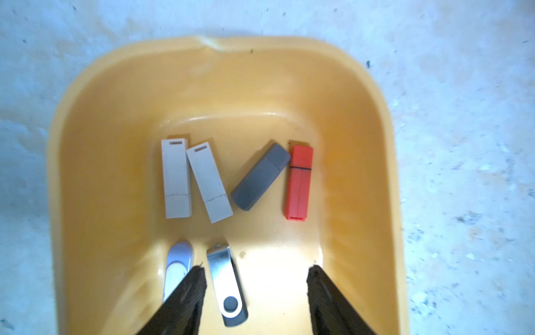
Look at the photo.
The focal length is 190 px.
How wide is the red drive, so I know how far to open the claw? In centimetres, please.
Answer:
1.7 centimeters
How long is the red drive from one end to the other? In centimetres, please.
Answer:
5.4 centimeters
